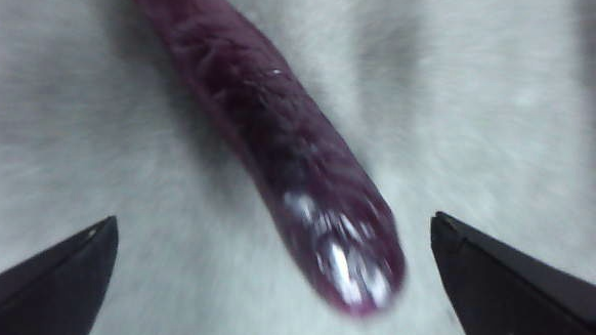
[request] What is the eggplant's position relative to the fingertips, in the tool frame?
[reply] Left 0.006 meters, up 0.020 meters, forward 0.040 meters
